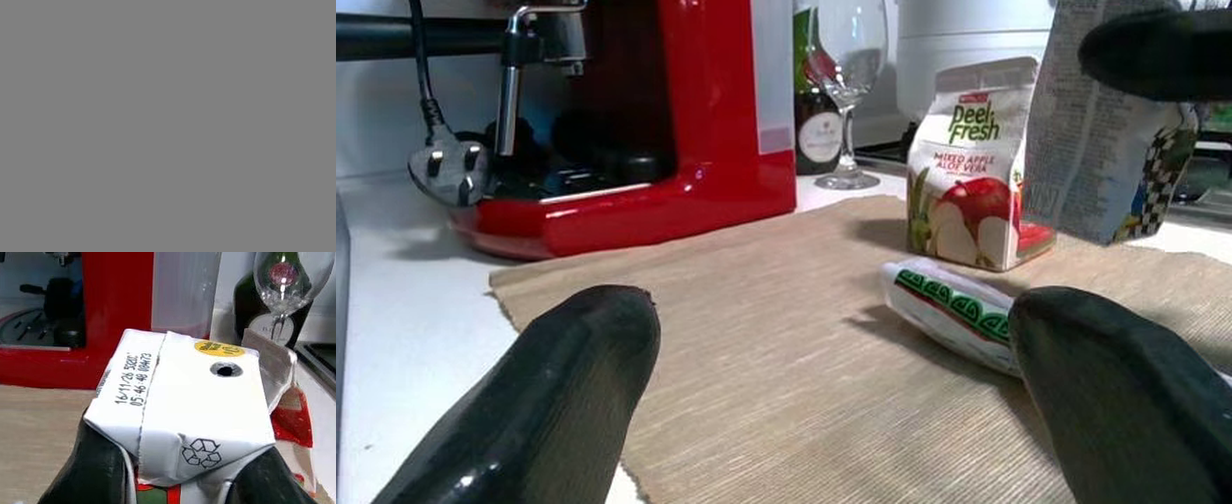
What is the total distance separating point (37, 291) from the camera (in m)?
0.50

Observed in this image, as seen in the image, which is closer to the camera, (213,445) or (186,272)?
(213,445)

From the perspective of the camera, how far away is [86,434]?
6.9cm

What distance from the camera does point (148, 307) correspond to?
13.65 inches

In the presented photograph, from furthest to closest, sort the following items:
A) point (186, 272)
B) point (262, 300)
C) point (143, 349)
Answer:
point (262, 300)
point (186, 272)
point (143, 349)

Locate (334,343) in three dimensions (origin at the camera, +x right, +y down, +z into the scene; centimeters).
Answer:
(23.5, -4.7, 52.6)

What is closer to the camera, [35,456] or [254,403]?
[254,403]

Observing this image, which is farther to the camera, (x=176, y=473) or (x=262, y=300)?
(x=262, y=300)

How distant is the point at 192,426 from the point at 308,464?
145mm

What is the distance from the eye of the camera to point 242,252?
52.5 centimetres

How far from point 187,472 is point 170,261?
291 millimetres

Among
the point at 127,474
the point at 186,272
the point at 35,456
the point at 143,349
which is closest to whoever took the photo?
the point at 127,474

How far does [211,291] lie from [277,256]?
0.09m

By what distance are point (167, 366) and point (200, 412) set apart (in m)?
0.02

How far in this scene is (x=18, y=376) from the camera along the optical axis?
359 millimetres

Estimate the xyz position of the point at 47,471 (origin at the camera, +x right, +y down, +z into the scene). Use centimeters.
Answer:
(-8.7, 6.8, 24.8)

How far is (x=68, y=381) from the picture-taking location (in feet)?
1.20

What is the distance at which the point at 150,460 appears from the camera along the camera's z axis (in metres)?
0.07

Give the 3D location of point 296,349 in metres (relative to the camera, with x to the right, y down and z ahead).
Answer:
(0.177, -0.039, 0.511)

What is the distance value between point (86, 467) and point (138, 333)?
51 millimetres

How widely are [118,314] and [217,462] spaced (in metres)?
0.29

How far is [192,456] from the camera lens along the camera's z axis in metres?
0.07

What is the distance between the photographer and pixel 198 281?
14.00 inches
